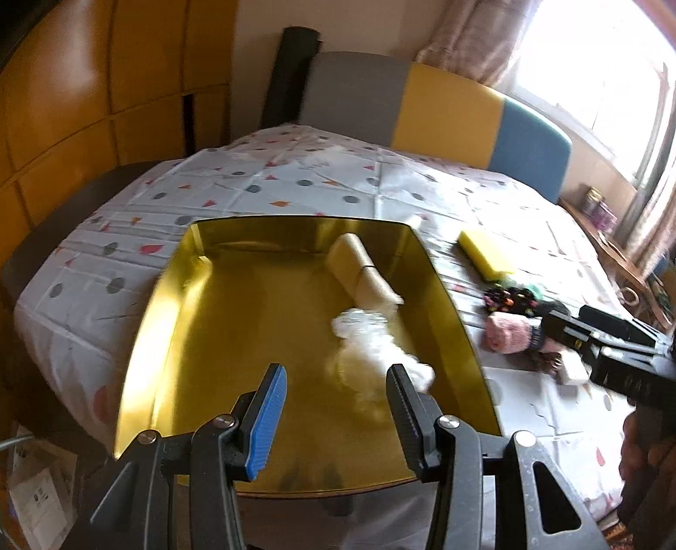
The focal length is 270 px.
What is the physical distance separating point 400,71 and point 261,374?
1062mm

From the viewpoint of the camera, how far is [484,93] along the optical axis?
28.94 inches

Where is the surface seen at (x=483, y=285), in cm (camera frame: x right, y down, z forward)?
(21.4, 1.1, 35.6)

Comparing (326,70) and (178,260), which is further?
(326,70)

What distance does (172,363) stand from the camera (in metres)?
0.208

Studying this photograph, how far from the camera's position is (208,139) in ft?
3.544

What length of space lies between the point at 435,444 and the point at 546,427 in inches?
10.75

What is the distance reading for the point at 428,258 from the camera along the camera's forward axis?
0.938 ft

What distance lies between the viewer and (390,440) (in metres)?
0.188

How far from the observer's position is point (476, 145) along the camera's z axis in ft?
2.740

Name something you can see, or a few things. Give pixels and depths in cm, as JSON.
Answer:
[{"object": "gold tray", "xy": [176, 325], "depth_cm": 23.8}, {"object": "cream rolled cloth", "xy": [364, 273], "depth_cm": 25.9}, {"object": "sheet", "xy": [298, 190], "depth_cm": 47.4}]

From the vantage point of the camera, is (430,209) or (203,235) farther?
(430,209)

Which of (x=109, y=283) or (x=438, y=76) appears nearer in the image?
(x=109, y=283)

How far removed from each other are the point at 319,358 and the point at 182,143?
1164 mm

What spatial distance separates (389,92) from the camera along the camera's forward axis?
822 mm

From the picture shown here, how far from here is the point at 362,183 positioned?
527 millimetres

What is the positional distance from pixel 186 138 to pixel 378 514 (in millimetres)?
1337

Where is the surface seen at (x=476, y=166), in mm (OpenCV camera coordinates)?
(530, -425, 876)
